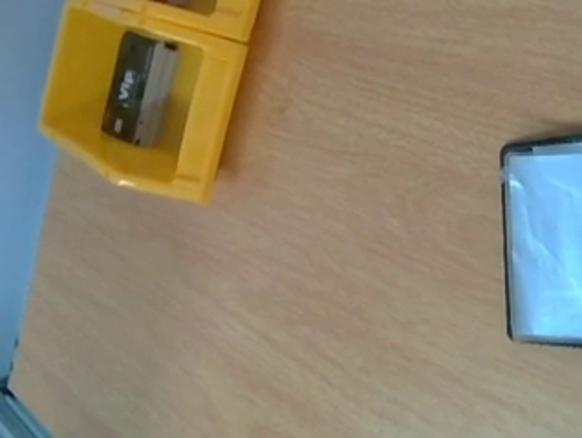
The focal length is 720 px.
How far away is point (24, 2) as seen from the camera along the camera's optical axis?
2.422 ft

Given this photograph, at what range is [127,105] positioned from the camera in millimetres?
606

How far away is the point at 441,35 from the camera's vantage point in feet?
1.39

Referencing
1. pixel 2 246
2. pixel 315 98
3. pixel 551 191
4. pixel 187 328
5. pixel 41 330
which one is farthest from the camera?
pixel 2 246

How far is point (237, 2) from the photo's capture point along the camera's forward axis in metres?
0.50

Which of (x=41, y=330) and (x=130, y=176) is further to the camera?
(x=41, y=330)

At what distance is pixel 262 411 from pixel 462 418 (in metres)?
0.16

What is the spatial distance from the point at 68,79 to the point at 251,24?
0.19 metres

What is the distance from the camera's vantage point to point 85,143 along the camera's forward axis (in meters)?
0.58

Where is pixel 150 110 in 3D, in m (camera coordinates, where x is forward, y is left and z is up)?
(0.601, 0.118, 0.091)

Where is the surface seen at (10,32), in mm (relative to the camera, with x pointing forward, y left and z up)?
(738, 295, 196)

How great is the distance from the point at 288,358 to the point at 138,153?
21.1cm

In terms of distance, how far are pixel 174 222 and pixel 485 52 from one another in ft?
0.98

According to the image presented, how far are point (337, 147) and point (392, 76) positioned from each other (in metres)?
0.06

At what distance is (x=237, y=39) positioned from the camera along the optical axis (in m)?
0.50

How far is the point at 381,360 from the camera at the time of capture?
1.474 ft

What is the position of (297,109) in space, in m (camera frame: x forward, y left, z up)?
(0.505, -0.004, 0.078)

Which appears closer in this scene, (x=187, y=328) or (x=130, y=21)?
(x=130, y=21)

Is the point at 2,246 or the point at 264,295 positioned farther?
the point at 2,246

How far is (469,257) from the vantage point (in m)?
0.41

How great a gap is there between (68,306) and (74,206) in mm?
99

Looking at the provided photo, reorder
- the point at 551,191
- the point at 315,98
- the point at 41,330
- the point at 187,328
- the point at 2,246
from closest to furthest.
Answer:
1. the point at 551,191
2. the point at 315,98
3. the point at 187,328
4. the point at 41,330
5. the point at 2,246

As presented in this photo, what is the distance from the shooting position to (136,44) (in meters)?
0.60
